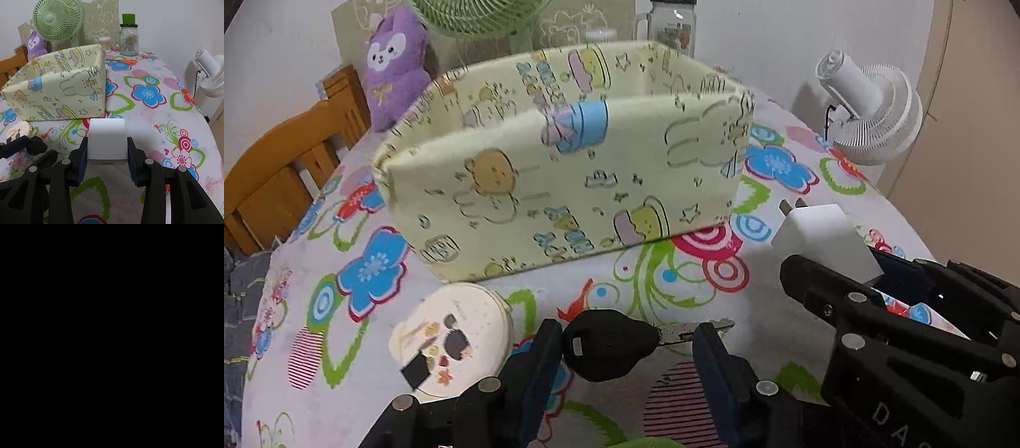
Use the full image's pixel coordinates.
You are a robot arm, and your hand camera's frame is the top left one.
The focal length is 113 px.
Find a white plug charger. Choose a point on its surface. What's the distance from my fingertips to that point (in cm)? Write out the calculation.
Where the fingertips would meet: pixel (108, 142), depth ≈ 12.9 cm
White plug charger: pixel (107, 142), depth ≈ 10.3 cm
Ahead = object depth - fingertip depth = 10.3 - 12.9 = -2.6 cm
Right of the fingertips ≈ -0.1 cm
Down from the fingertips ≈ -0.8 cm
Distance = √(ahead² + right² + down²) = √((-2.6)² + (-0.1)² + (-0.8)²) = 2.7 cm
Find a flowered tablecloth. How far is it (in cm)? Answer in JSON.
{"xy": [153, 115], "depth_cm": 19.8}
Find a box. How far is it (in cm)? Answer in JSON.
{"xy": [57, 96], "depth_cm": 15.6}
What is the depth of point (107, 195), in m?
0.114
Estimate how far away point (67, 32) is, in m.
0.304
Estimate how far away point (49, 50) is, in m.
0.515
